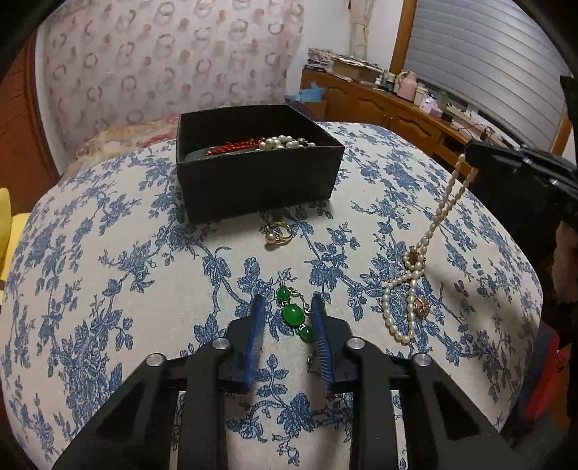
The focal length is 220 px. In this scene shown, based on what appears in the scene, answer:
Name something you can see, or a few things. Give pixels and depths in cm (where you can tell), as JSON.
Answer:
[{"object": "pearl necklace", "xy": [415, 274]}, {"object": "worktop", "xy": [108, 260], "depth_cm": 13.2}, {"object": "black open box", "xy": [258, 170], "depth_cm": 14.9}, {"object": "green stone bracelet", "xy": [293, 314]}, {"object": "wooden sideboard", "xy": [390, 108], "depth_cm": 115.0}]

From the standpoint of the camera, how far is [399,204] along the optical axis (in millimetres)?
217

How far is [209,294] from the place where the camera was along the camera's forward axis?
13.1 cm

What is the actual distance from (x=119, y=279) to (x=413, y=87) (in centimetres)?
181.8

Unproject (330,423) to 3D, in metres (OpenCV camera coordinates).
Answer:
(0.022, 0.094, 0.089)

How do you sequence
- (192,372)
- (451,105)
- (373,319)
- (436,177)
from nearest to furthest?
(192,372)
(373,319)
(436,177)
(451,105)

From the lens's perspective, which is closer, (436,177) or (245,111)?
(245,111)

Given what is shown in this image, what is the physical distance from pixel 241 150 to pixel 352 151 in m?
0.160

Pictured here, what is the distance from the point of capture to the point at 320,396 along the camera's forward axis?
0.099 m

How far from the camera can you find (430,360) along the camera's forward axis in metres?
0.061

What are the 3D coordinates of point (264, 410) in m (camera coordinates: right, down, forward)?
(-0.013, 0.085, 0.091)

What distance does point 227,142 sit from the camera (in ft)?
0.767

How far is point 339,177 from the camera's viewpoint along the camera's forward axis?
0.770ft

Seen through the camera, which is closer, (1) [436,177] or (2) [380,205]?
(2) [380,205]

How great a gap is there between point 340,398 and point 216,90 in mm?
2140

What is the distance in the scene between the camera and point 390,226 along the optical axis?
7.59 inches

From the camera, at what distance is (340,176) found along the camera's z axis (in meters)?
0.235

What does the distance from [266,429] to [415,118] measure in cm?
150.8
